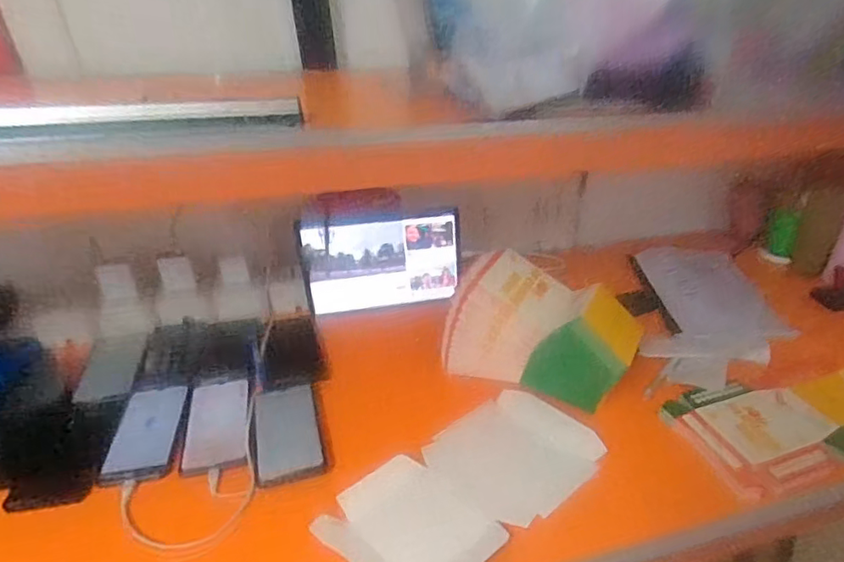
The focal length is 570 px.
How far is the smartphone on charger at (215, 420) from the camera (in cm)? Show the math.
Edge pixels: (213, 383), (213, 469)
Real span across the view ≈ 10.5 cm
Span in the image = 469 − 383 = 86 px
Depth = focal length × real span ÷ span in the image = 570 × 10.5 ÷ 86 = 69.6 cm
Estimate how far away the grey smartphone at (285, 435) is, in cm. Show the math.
Edge pixels: (289, 387), (289, 481)
Real span across the view ≈ 11.3 cm
Span in the image = 481 − 387 = 94 px
Depth = focal length × real span ÷ span in the image = 570 × 11.3 ÷ 94 = 68.5 cm
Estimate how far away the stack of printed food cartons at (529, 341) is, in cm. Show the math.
Edge pixels: (450, 302), (635, 356)
Real span across the view ≈ 24.6 cm
Span in the image = √((635 − 450)² + (356 − 302)²) = 193 px
Depth = focal length × real span ÷ span in the image = 570 × 24.6 ÷ 193 = 72.7 cm
